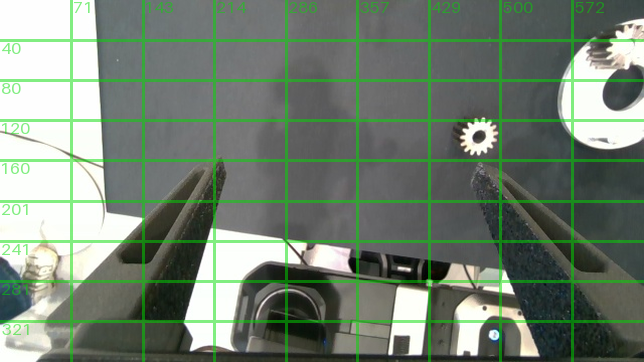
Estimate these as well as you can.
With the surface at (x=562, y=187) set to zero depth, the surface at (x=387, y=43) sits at -5.5 cm.
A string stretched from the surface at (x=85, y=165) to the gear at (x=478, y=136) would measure 134.7 cm.
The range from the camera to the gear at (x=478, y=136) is 36.7 cm.
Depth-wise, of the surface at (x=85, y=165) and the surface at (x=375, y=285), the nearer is the surface at (x=375, y=285).
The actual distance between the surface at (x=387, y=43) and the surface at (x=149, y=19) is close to 25.2 cm.
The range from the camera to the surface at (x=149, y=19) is 33.8 cm.
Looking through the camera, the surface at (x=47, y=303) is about 140.5 cm away.
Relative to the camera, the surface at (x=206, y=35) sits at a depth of 34.3 cm.
